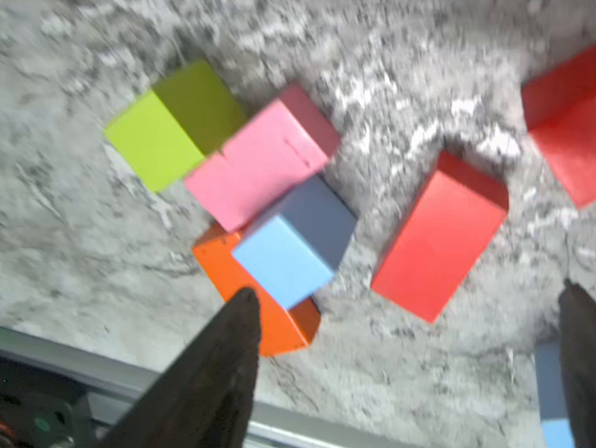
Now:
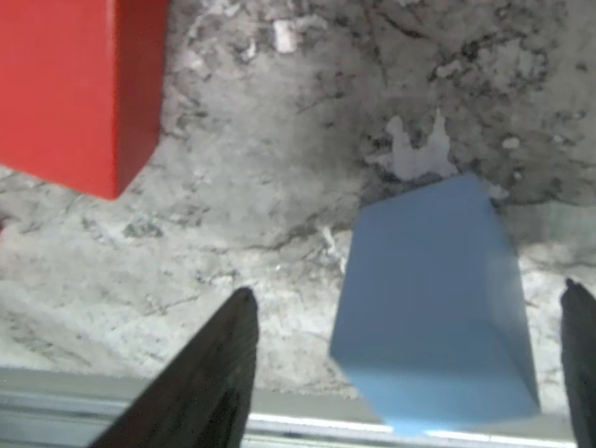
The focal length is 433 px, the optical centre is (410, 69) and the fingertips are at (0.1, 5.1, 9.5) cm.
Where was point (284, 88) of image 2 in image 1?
[516, 278]
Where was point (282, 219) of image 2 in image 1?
[488, 342]
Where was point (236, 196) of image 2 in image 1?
[467, 324]
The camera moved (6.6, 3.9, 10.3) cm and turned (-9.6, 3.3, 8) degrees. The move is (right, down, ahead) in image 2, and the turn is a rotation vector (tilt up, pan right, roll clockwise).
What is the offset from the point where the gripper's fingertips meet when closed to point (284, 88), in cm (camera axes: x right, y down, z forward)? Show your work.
Match in image 1: (516, 278)
Lens distortion: small
With the camera's turn undone = (516, 278) rotated by (9.6, -3.3, -8) degrees = (506, 179)
Shift in x = 506 - 284 = 222 px
Pixels from centre = 506 - 410 = 96 px
Depth = (focal length × move right - pixels from centre × move ahead) / shift = (433 × 6.6 - 96 × 10.3) / 222 = (2857.8 - 988.8) / 222 = 1869 / 222 = 8.4 cm
Right of the camera = (x - centre x) × depth / focal length = (284 - 410) × 8.4 / 433 = -2.4 cm
Down from the camera = (y - centre y) × depth / focal length = (88 - 69) × 8.4 / 433 = 0.4 cm
From the fingertips = (right, down, depth) - fingertips = (-2.4, 0.4, 8.4) - (0.1, 5.1, 9.5) = (-2.5, -4.7, -1.1) cm
Between the fingers? no
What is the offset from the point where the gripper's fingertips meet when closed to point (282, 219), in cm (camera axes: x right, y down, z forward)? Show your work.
Match in image 1: (488, 342)
Lens distortion: small
With the camera's turn undone = (488, 342) rotated by (9.6, -3.3, -8) degrees = (486, 237)
Shift in x = 486 - 282 = 204 px
Pixels from centre = 486 - 410 = 76 px
Depth = (focal length × move right - pixels from centre × move ahead) / shift = (433 × 6.6 - 76 × 10.3) / 204 = (2857.8 - 782.8) / 204 = 2075 / 204 = 10.2 cm
Right of the camera ≈ -3.0 cm
Down from the camera ≈ 3.3 cm
From the fingertips = (right, down, depth) - fingertips = (-3.0, 3.3, 10.2) - (0.1, 5.1, 9.5) = (-3.1, -1.8, 0.7) cm
Between the fingers? maybe
